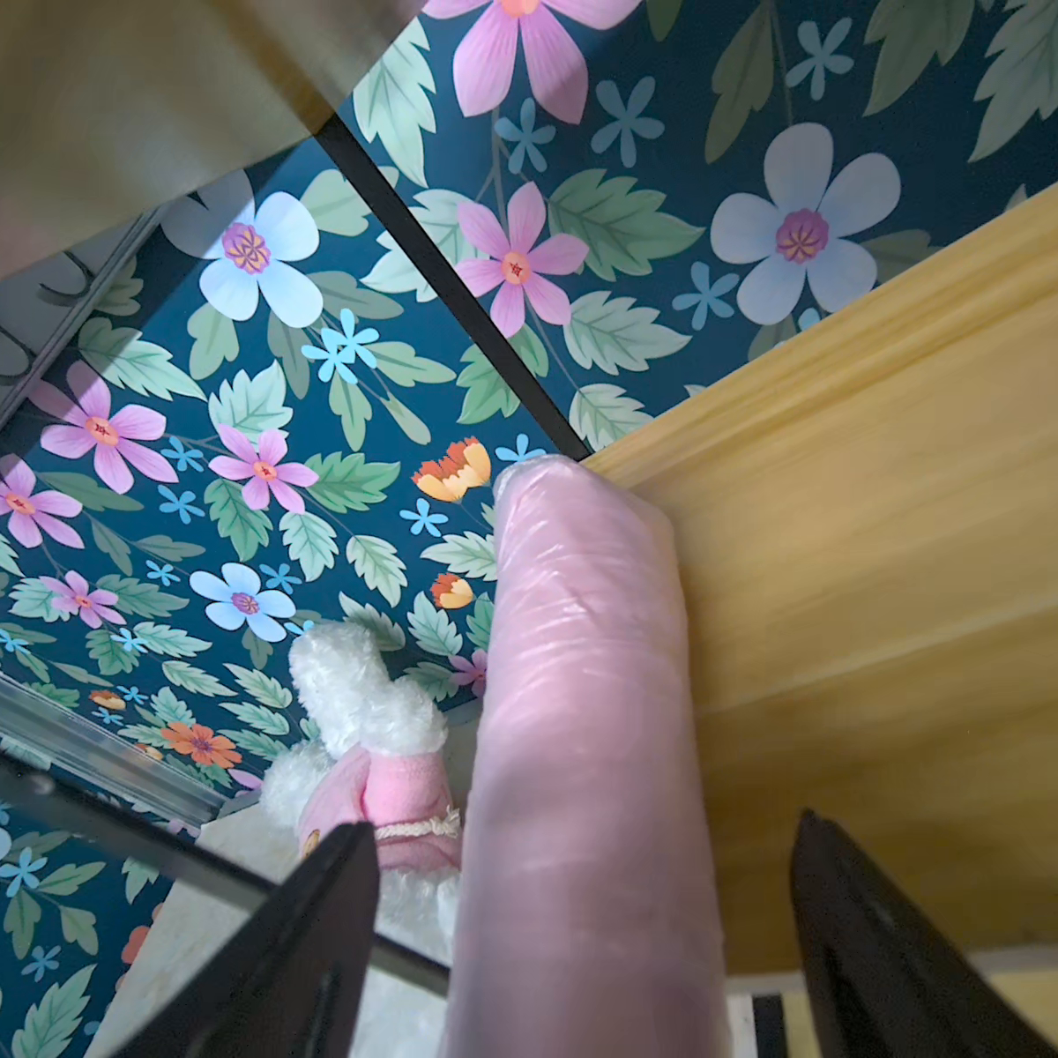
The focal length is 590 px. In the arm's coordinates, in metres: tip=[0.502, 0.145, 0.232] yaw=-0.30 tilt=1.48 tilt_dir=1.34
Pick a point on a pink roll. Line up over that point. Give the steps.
Pink roll: at (589, 923)
Going straight down, the gripper lands at: (621, 876)
Gap right in the image ≈ -0.006 m
Gap up in the image ≈ -0.006 m
Image right, in the arm's axes = (cos(yaw), sin(yaw)) = (cos(-0.30), sin(-0.30)) = (0.955, -0.296)
Image up, in the arm's axes = (-sin(yaw), cos(yaw)) = (0.296, 0.955)
Move = gap right × image right + gap up × image up = -0.006 × (0.955, -0.296) + (-0.006) × (0.296, 0.955) = (-0.008, -0.004) m
New position = tip + move = (0.502, 0.145) + (-0.008, -0.004) = (0.494, 0.141) m
Distance to move = √((-0.008)² + (-0.004)²) = 0.009 m
Lined up to begin with (within 0.02 m)? 0.009 < 0.02, so yes
